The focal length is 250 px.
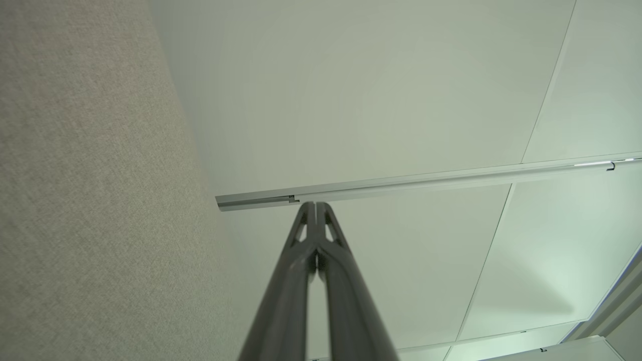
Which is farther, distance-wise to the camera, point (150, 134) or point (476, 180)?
point (476, 180)

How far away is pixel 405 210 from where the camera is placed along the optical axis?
2.887ft

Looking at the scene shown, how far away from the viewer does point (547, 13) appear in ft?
1.87

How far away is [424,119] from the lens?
0.70 m

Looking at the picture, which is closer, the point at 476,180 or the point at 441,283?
the point at 476,180

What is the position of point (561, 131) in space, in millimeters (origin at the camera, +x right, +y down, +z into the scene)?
(763, -193, 752)

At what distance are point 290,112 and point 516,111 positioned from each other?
0.66 metres

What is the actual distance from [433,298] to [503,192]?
59.6cm

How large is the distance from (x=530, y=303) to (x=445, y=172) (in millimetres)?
1096

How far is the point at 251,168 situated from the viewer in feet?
2.39

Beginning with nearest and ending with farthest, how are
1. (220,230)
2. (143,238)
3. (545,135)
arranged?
1. (143,238)
2. (220,230)
3. (545,135)

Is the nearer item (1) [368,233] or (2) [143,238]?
(2) [143,238]

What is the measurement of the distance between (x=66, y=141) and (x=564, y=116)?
1.10 metres

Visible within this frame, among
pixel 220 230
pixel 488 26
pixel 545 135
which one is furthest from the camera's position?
pixel 545 135

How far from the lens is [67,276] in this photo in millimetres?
150

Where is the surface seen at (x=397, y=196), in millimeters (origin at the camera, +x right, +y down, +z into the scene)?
(261, 16, 842)

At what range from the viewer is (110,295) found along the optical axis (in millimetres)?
181

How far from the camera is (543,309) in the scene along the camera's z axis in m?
1.32

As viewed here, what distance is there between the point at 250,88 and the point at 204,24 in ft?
0.53

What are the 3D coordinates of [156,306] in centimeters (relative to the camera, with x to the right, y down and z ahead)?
(-16.0, 11.2, 23.3)

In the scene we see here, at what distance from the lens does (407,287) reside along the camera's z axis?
3.643 feet

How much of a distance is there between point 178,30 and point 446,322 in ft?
5.35

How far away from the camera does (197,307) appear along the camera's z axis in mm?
310
